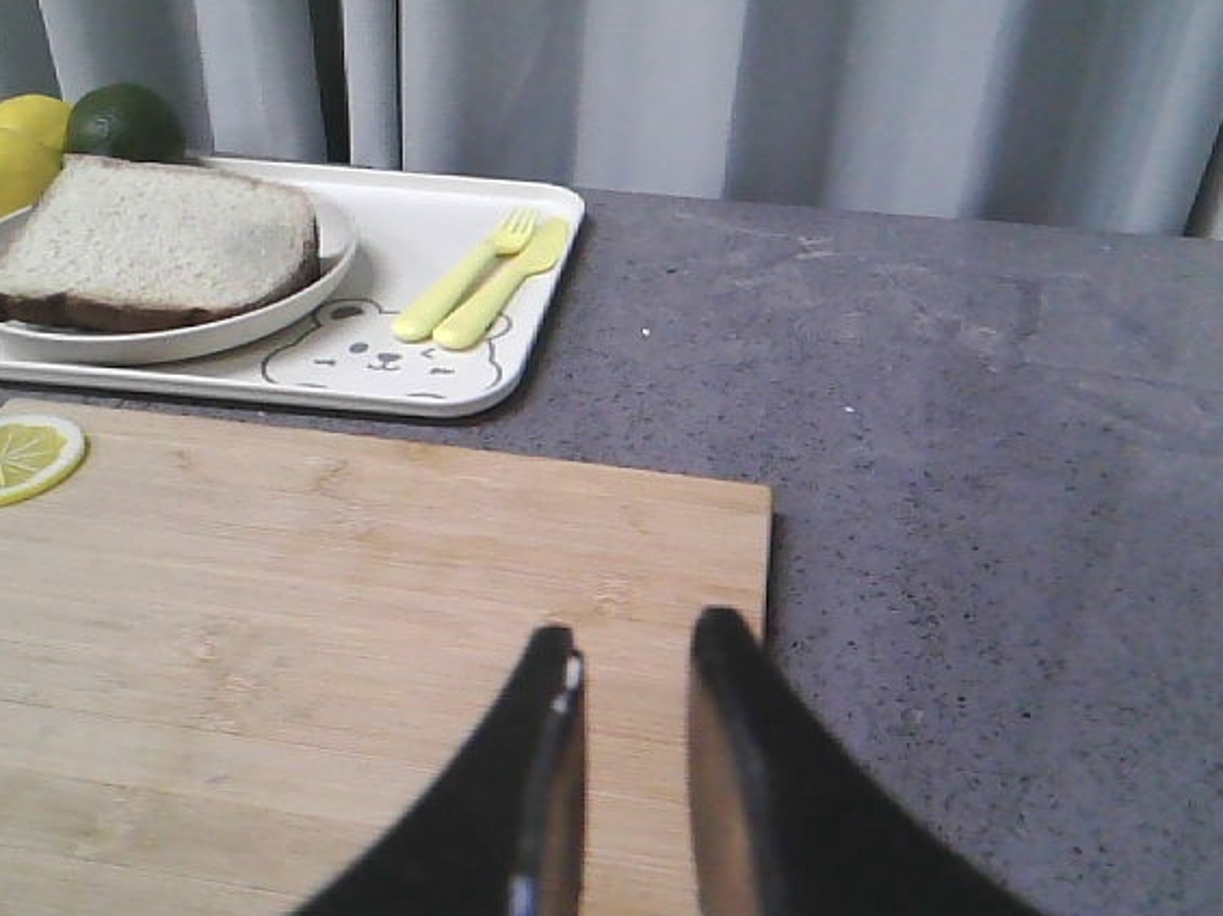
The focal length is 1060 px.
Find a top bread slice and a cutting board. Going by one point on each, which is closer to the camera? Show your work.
Top bread slice: at (128, 247), depth: about 51.4 cm
Cutting board: at (221, 648), depth: about 34.3 cm
Compare the depths: 34.3 < 51.4
Closer to the camera: cutting board
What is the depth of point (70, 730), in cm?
31.5
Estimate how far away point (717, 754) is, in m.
0.089
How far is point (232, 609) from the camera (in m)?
0.358
